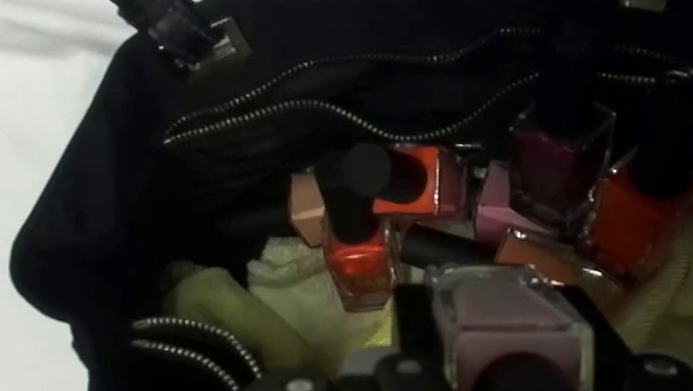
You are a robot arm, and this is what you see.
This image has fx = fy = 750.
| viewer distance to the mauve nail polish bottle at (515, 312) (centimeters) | 14.4 |
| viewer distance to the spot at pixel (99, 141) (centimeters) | 23.4 |
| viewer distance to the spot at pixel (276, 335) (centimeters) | 30.7 |
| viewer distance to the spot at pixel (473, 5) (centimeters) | 22.3 |
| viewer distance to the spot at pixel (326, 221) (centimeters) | 28.6 |
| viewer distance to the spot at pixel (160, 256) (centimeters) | 31.3 |
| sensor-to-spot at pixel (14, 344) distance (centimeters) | 42.4 |
